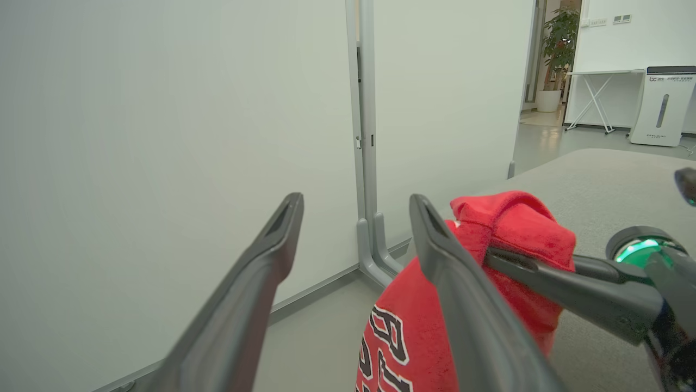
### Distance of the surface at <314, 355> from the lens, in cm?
about 64.0 centimeters

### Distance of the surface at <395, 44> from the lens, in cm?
about 72.0 centimeters

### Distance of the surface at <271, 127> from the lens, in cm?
about 58.9 centimeters

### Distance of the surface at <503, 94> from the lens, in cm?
about 108.7 centimeters

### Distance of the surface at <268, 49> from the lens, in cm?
about 54.5 centimeters

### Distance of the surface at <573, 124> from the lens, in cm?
about 292.2 centimeters

